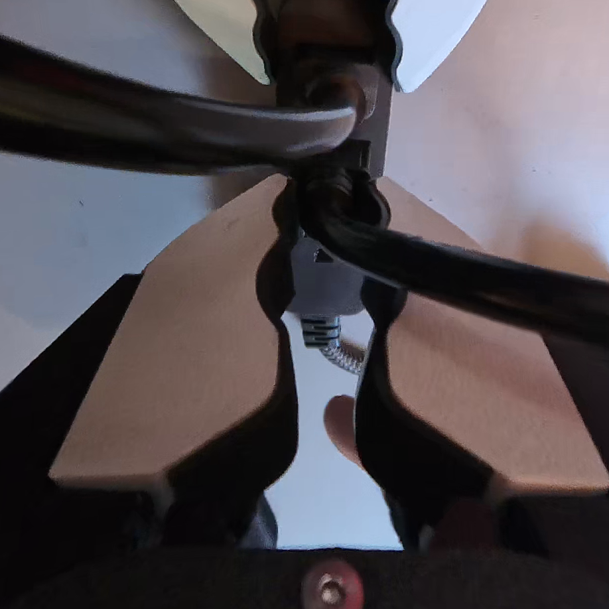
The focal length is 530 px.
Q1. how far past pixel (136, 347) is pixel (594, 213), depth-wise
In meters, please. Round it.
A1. 0.12 m

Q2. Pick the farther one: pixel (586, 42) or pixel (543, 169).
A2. pixel (543, 169)

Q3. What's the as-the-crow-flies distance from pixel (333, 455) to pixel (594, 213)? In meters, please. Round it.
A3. 0.18 m

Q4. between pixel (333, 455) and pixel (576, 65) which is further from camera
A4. pixel (333, 455)

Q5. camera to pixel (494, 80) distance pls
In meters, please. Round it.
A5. 0.18 m

